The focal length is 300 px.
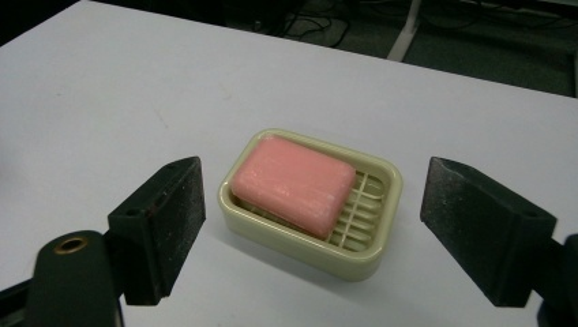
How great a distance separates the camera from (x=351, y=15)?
1.563 m

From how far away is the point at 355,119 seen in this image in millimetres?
291

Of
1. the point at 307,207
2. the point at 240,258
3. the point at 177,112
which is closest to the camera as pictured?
the point at 307,207

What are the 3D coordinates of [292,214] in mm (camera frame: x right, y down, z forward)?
(3, 33, 193)

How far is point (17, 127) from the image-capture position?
32.1 cm

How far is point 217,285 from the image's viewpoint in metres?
0.207

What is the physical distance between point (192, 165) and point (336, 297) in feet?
0.496

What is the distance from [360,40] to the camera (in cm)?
142.9

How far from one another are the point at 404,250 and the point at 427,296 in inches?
1.27

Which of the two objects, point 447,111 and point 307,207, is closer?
point 307,207

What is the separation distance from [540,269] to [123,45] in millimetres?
472

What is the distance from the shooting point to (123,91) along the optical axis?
34.1cm

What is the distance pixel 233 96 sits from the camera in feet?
1.058

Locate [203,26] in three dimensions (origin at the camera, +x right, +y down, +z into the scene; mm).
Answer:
(-118, -191, 411)

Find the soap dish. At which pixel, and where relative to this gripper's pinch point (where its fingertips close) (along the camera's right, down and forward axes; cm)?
(310, 205), offset (0.5, 2.0, 7.8)

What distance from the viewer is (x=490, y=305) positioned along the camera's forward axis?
0.617 feet

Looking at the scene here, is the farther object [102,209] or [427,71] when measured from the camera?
[427,71]

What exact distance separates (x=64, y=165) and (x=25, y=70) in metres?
0.204
